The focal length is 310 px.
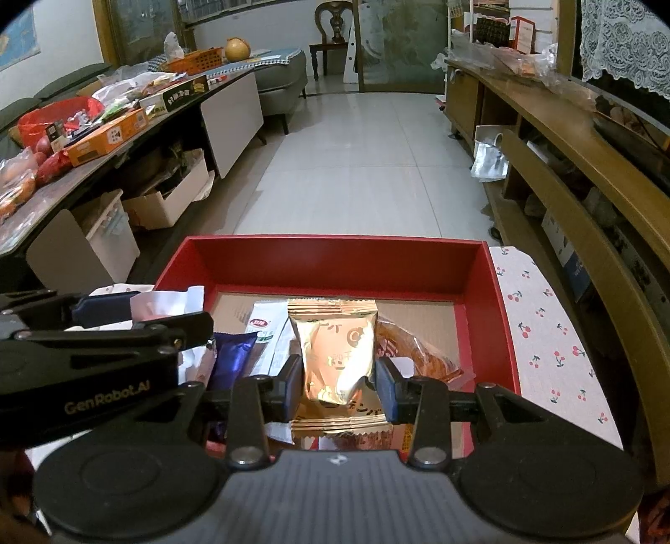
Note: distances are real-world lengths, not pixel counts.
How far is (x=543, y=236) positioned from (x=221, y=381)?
2.271 ft

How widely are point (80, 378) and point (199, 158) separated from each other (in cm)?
89.9

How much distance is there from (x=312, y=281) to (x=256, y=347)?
9.1cm

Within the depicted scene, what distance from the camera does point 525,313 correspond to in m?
0.28

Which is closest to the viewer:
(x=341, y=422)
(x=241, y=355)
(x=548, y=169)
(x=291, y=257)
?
(x=341, y=422)

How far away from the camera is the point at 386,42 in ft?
6.03

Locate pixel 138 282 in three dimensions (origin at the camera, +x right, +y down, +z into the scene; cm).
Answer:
(-43.3, -2.2, 58.5)

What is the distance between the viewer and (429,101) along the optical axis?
1.80m

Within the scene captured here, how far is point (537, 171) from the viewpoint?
456 mm

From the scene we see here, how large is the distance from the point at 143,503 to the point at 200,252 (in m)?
0.30

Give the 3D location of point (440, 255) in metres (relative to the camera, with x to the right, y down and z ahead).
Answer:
(0.091, -0.033, 0.264)

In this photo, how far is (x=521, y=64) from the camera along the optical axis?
63.2 cm

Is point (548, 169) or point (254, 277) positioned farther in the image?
point (548, 169)

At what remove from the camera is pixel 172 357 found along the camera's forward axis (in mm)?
96

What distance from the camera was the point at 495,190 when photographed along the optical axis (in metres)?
0.71

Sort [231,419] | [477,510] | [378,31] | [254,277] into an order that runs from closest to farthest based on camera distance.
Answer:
[477,510] → [231,419] → [254,277] → [378,31]

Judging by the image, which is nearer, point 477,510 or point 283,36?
point 477,510

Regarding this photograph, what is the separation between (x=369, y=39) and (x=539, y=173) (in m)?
2.27

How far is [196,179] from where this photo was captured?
0.79 m

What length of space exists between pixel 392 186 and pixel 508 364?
0.93m

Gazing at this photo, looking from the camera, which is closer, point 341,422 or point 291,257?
point 341,422

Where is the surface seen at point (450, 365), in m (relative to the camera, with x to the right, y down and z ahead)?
(0.088, 0.057, 0.228)

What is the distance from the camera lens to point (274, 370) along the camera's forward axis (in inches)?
9.14
